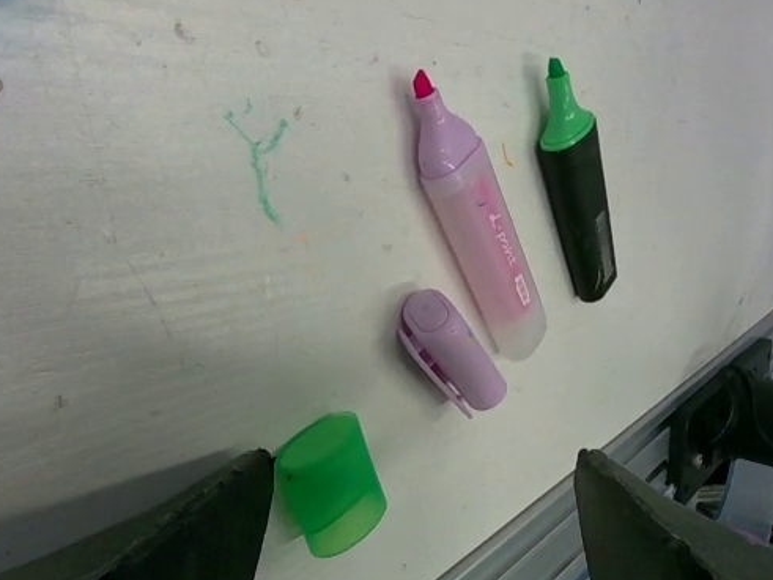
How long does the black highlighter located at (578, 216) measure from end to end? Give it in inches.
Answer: I'd put the black highlighter located at (578, 216) at 4 in.
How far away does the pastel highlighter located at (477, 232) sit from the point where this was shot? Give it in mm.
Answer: Approximately 188 mm.
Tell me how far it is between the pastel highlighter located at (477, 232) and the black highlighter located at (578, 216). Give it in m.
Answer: ~0.06 m
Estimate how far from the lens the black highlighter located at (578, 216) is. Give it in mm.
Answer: Depth: 235 mm.
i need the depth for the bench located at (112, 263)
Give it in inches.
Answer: About 5 in.
